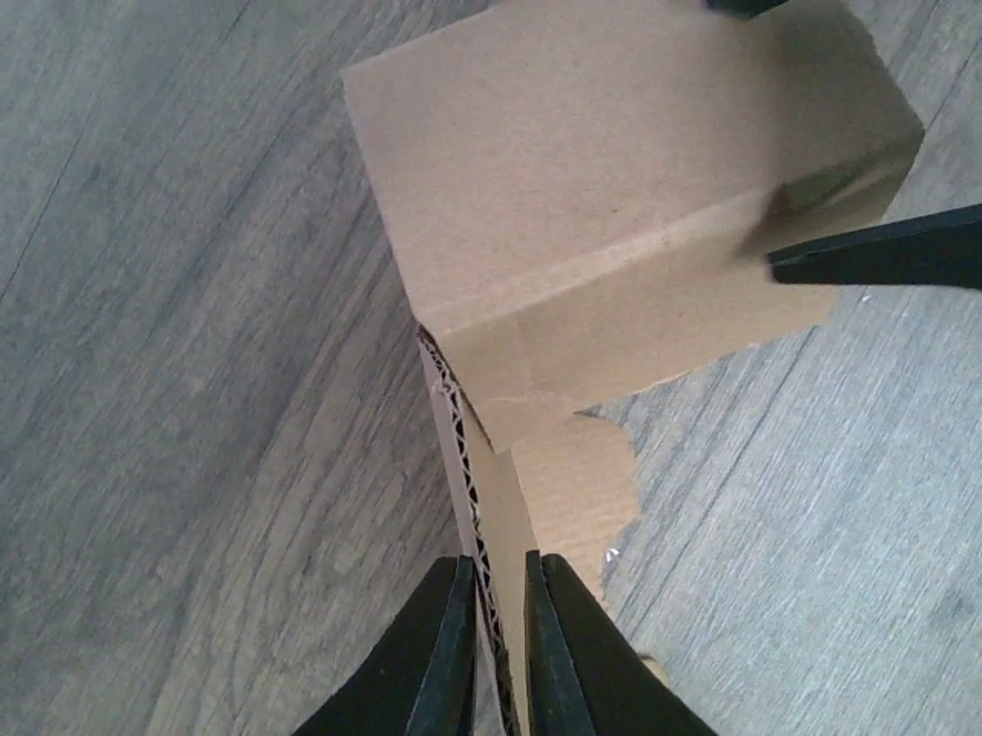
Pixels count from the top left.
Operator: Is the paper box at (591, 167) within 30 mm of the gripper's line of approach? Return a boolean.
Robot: false
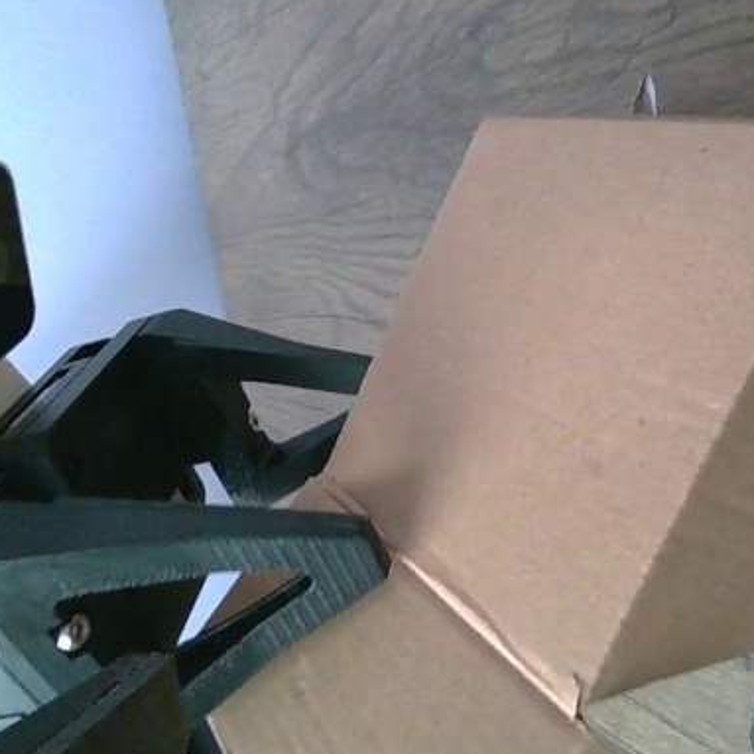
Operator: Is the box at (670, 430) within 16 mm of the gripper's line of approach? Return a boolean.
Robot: false
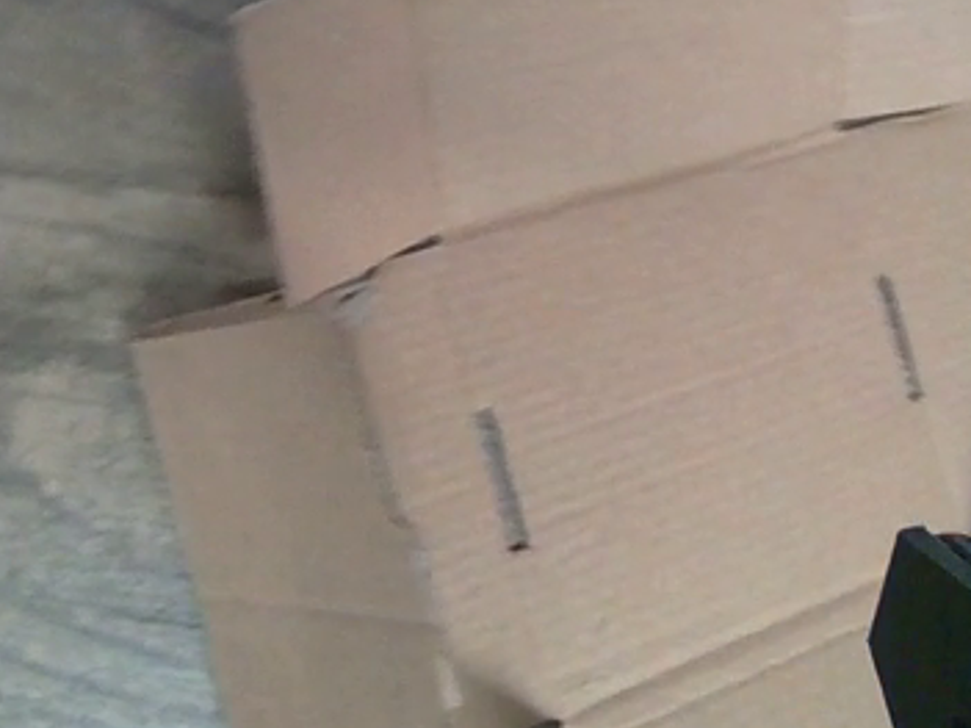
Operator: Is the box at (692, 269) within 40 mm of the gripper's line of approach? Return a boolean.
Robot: false
